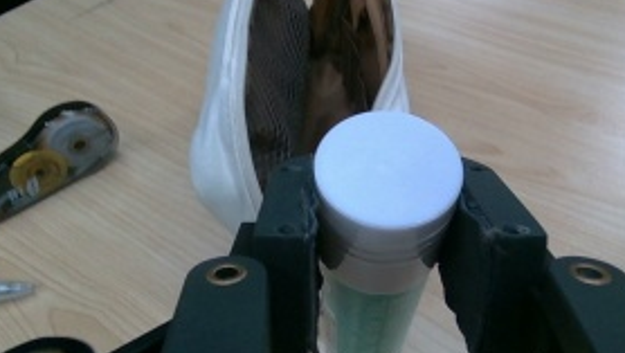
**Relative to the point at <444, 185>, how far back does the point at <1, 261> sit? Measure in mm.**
199 mm

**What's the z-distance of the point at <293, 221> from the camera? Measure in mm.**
78 mm

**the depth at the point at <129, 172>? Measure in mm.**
320 mm

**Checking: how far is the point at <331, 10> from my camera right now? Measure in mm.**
345 mm

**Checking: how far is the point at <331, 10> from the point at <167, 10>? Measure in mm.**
190 mm

